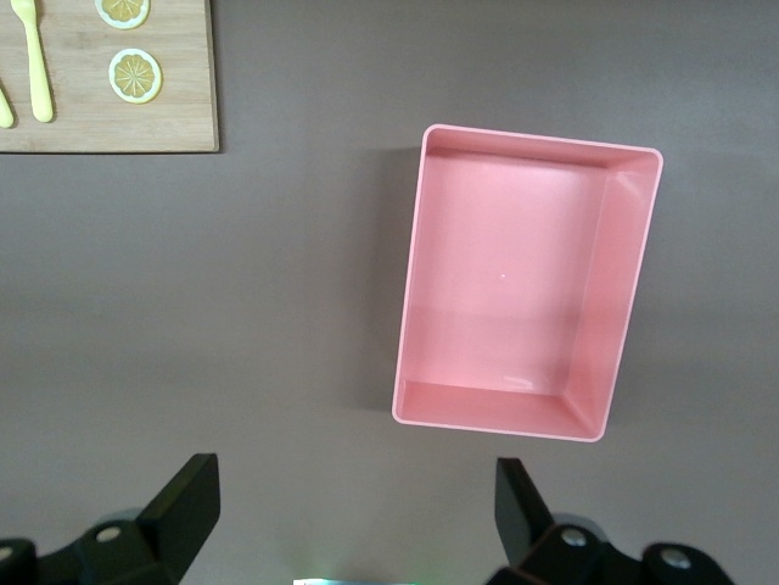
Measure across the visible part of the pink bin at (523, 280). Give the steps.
Real size: about 25.8 cm
Opposite edges: (408, 272), (633, 298)
Apparent size = sqrt((633 - 408)^2 + (298 - 272)^2) = 226 px
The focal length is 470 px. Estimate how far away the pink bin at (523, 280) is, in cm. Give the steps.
Depth = focal length * real size / apparent size = 470 * 25.8 / 226 = 53.7 cm
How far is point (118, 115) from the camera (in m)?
0.550
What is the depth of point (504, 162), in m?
0.567
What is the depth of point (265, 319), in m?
0.613
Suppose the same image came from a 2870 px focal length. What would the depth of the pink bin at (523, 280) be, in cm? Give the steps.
Depth = focal length * real size / apparent size = 2870 * 25.8 / 226 = 327.6 cm
